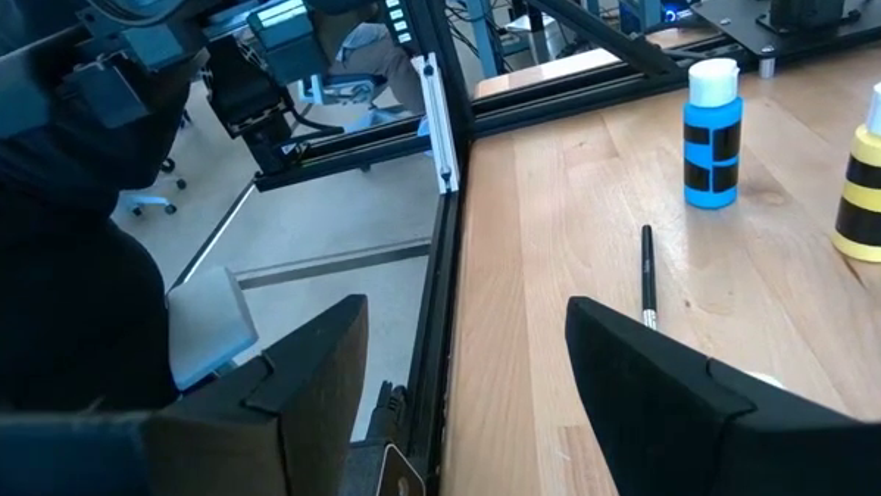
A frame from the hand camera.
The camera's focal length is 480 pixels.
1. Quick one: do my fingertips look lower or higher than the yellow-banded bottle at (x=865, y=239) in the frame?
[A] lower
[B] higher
A
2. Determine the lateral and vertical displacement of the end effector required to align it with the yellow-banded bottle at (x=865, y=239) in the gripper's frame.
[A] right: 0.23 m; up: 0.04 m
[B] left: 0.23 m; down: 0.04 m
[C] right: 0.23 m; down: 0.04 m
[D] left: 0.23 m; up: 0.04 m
C
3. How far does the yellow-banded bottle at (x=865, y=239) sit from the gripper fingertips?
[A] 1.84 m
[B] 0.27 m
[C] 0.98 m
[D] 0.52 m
B
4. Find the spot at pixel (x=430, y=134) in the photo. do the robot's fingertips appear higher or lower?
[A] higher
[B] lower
B
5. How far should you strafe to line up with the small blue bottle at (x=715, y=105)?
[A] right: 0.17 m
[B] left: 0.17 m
A
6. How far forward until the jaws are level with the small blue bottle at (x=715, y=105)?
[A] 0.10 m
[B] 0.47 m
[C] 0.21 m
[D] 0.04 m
C
